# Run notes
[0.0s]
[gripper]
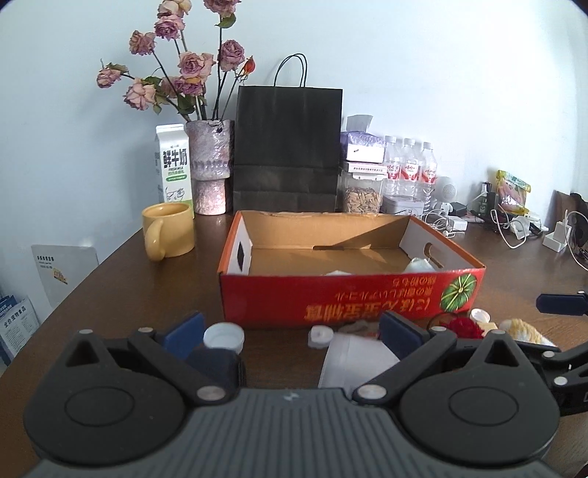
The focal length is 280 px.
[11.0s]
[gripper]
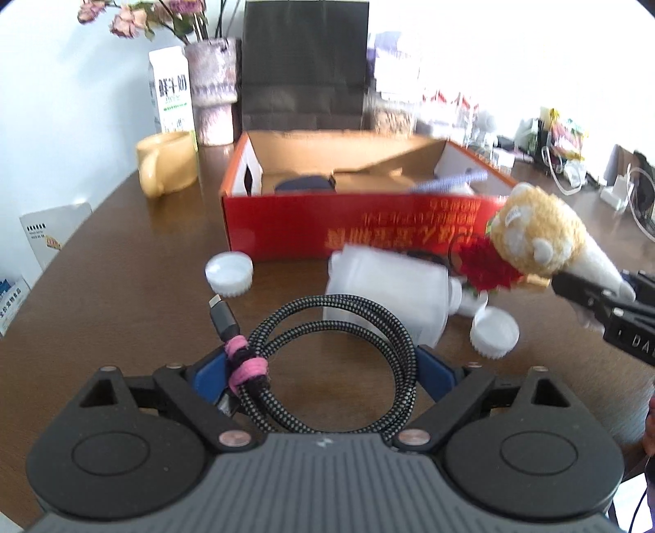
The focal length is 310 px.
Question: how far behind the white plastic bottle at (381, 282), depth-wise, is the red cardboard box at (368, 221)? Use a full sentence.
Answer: The front-to-back separation from the white plastic bottle at (381, 282) back to the red cardboard box at (368, 221) is 2.5 inches.

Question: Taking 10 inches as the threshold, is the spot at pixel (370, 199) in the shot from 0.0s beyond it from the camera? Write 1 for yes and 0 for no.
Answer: 1

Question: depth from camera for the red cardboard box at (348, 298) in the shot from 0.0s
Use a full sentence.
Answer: Looking through the camera, the red cardboard box at (348, 298) in the shot from 0.0s is about 11.0 inches away.

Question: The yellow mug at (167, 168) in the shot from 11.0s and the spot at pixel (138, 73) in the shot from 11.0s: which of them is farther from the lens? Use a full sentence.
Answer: Between the yellow mug at (167, 168) in the shot from 11.0s and the spot at pixel (138, 73) in the shot from 11.0s, the one lying at greater depth is the spot at pixel (138, 73) in the shot from 11.0s.

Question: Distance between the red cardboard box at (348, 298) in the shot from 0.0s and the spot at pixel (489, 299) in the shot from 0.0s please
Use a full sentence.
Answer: The Euclidean distance from the red cardboard box at (348, 298) in the shot from 0.0s to the spot at pixel (489, 299) in the shot from 0.0s measures 10.5 inches.

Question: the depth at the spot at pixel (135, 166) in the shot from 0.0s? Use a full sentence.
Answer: From the lens, the spot at pixel (135, 166) in the shot from 0.0s is about 28.2 inches away.

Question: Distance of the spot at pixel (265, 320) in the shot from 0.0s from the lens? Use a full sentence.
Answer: The spot at pixel (265, 320) in the shot from 0.0s has a depth from the camera of 11.0 inches.

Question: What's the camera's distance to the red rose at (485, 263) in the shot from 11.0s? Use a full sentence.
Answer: The z-distance from the camera to the red rose at (485, 263) in the shot from 11.0s is 9.0 inches.

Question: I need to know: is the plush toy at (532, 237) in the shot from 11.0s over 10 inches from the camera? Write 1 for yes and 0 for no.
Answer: 0

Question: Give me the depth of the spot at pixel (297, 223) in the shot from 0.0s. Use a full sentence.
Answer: The spot at pixel (297, 223) in the shot from 0.0s is at a depth of 18.9 inches.

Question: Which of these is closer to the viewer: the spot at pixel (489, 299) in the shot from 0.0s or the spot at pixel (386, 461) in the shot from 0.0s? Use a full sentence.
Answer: Weighing the spot at pixel (489, 299) in the shot from 0.0s against the spot at pixel (386, 461) in the shot from 0.0s for camera distance, the nearer is the spot at pixel (386, 461) in the shot from 0.0s.

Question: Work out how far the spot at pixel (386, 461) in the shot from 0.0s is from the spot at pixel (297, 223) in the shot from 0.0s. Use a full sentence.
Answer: The segment joining the spot at pixel (386, 461) in the shot from 0.0s and the spot at pixel (297, 223) in the shot from 0.0s has a length of 17.7 inches.

